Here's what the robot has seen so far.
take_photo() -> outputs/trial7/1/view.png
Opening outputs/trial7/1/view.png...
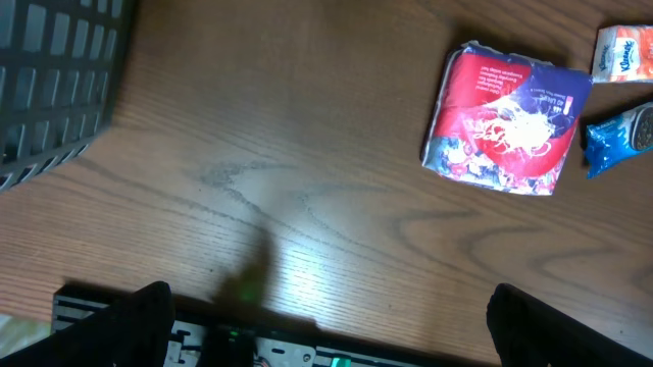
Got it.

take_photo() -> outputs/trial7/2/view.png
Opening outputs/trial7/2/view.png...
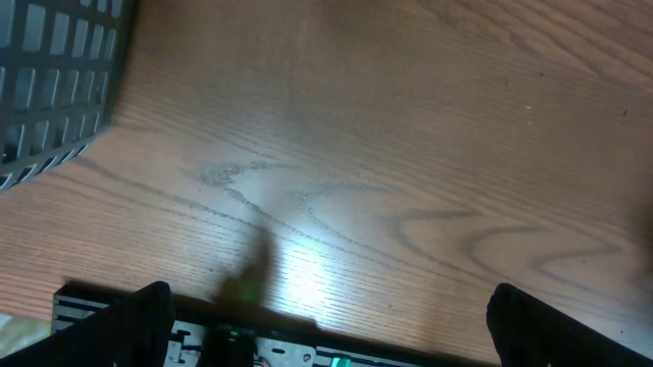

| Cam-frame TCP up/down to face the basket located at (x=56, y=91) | up |
